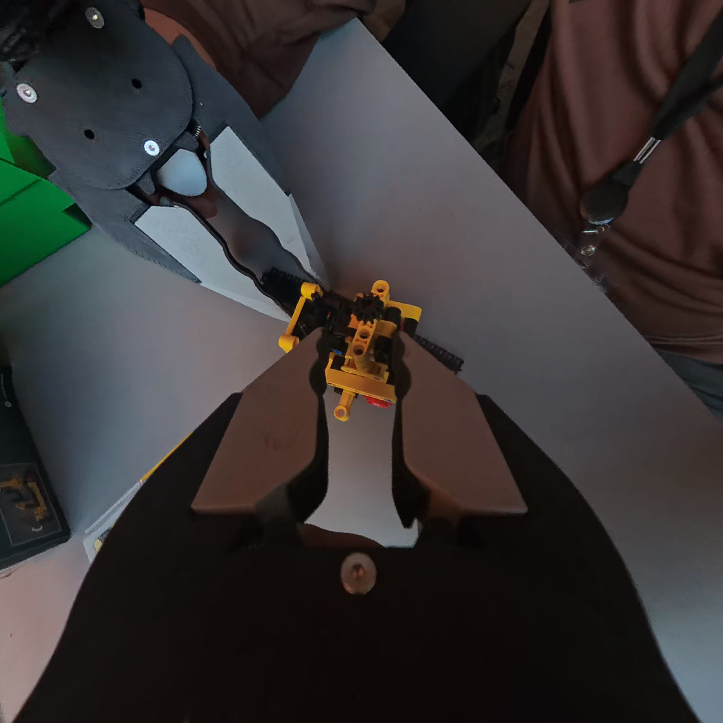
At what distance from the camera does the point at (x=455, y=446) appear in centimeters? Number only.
7.7
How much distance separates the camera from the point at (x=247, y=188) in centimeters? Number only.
16.5
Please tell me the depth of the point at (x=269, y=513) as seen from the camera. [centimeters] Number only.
6.4
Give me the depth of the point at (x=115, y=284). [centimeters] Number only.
24.1
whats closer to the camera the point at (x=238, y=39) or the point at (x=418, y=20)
point at (x=238, y=39)
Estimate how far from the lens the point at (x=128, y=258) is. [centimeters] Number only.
24.3
